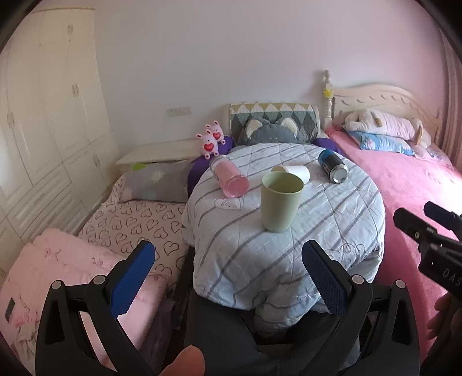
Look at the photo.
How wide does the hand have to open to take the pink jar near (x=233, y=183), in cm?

5.9 centimeters.

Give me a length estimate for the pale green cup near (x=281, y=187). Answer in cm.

11.9 centimeters.

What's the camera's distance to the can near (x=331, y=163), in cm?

44.1 centimeters.

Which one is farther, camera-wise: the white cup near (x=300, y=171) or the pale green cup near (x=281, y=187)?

The white cup.

